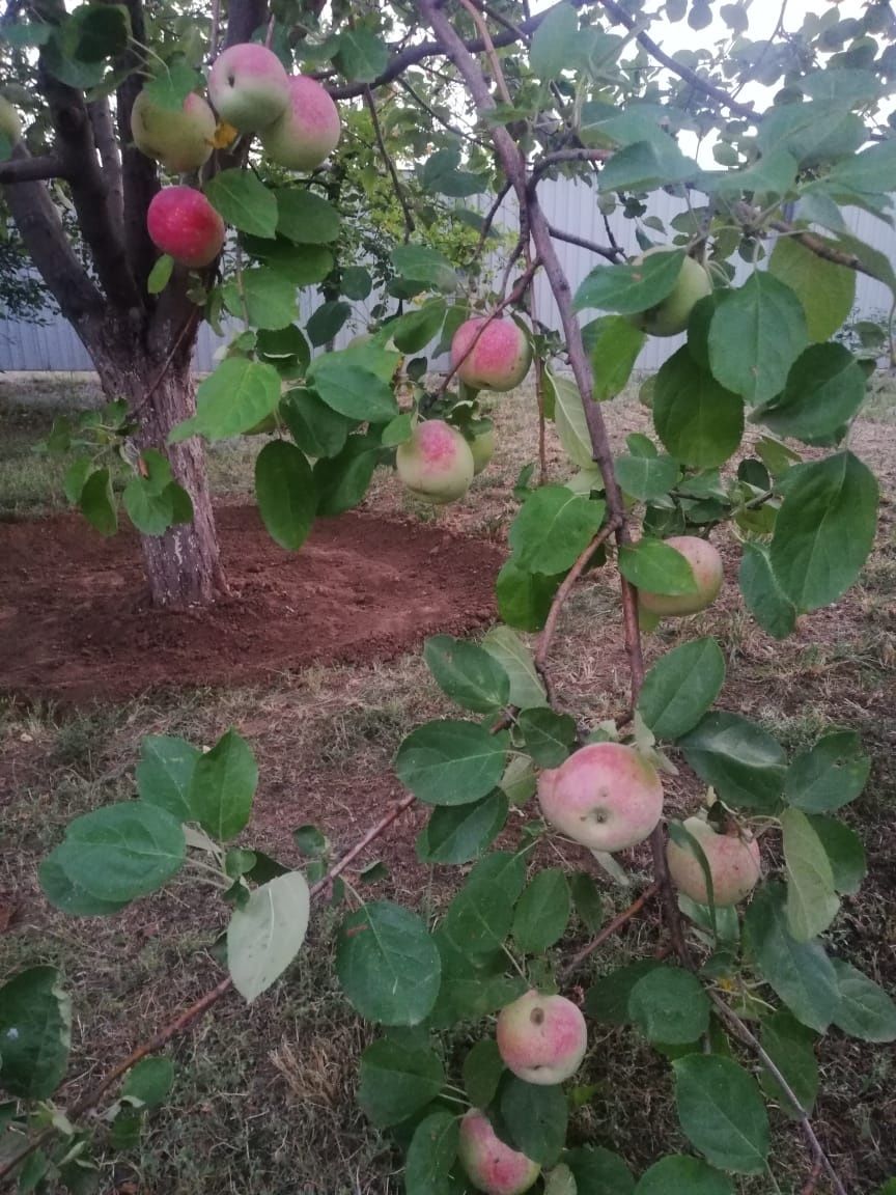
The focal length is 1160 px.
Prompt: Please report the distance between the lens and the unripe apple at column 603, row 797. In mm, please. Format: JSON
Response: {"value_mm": 633}

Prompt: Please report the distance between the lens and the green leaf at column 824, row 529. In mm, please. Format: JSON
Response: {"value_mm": 633}

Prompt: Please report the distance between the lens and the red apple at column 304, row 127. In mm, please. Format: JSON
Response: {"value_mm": 827}

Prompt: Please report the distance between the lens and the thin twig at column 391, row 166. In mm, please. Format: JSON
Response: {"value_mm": 1149}

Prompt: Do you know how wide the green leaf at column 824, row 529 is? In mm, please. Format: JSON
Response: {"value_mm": 54}

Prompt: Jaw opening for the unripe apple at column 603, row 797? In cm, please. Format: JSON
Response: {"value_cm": 6.8}

